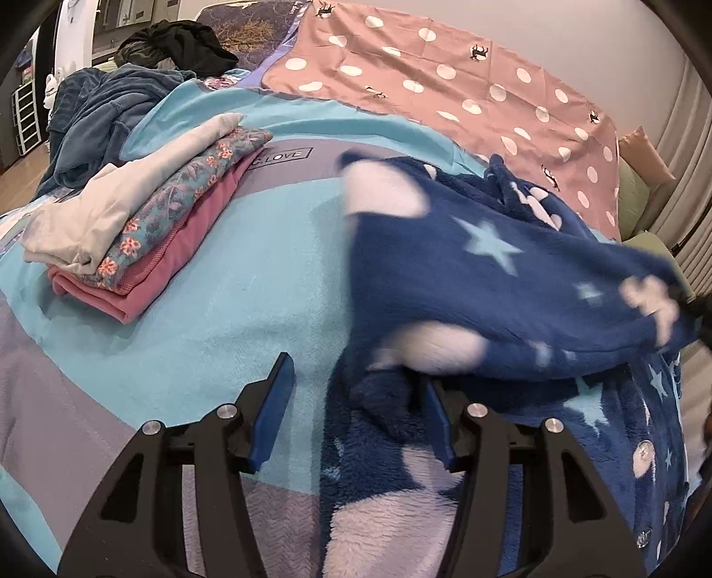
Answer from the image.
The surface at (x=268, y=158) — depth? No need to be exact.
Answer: 317 millimeters
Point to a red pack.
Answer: I don't see any red pack in this image.
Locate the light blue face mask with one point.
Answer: This photo doesn't show any light blue face mask.
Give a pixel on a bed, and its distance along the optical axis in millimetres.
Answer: (x=214, y=311), 149 millimeters
